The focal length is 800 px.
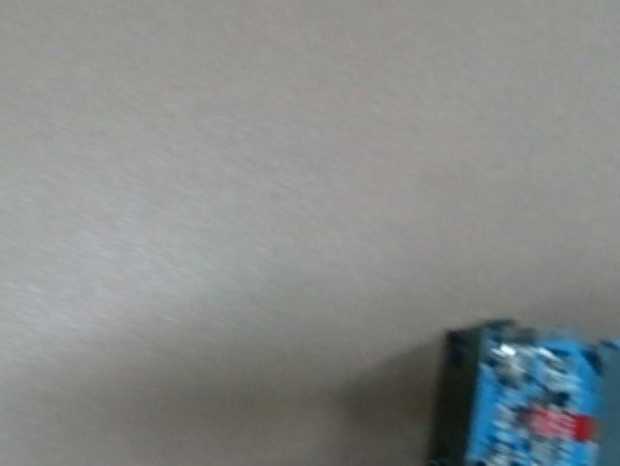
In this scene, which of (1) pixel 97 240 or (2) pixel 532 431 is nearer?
(2) pixel 532 431

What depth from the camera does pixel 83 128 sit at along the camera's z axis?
0.581 ft

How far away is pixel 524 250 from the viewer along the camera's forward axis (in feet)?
0.611

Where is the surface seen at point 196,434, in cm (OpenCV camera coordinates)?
(-2.5, 4.4, 17.1)

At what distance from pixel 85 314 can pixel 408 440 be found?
0.253 feet

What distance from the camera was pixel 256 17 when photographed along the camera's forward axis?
0.185 m

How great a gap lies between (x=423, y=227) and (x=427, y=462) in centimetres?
5.3

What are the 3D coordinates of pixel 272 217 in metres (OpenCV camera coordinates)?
(-0.009, -0.003, 0.180)

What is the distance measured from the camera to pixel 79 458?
16.7cm

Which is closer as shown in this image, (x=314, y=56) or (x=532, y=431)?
(x=532, y=431)

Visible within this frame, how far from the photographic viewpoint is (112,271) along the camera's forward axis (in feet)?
0.570

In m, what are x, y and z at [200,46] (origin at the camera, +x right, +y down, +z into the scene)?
(-0.025, -0.042, 0.183)

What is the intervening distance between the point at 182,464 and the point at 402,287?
0.063 metres

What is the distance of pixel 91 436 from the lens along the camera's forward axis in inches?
6.62

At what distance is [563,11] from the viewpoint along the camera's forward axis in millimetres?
195

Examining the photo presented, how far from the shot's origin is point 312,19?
0.614ft

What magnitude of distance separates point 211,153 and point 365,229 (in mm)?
39

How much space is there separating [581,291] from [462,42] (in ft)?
0.207

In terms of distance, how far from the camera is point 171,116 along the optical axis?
180 mm
